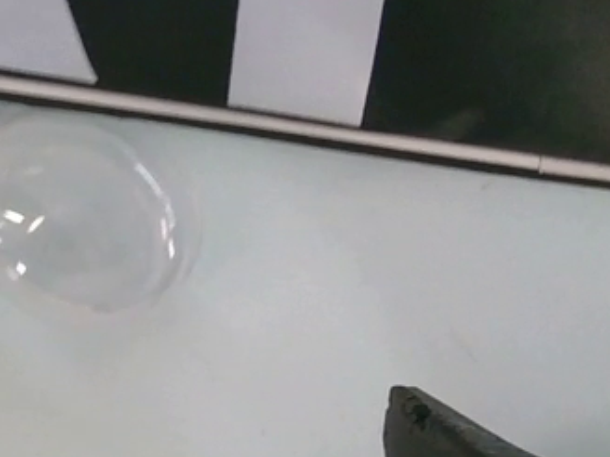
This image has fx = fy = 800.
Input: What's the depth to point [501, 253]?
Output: 200 millimeters
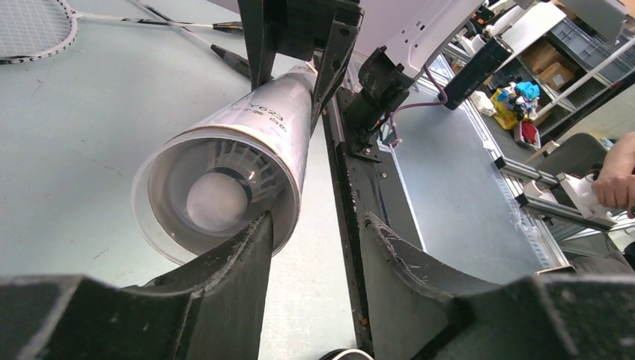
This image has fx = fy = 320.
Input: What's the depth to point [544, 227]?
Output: 784 millimeters
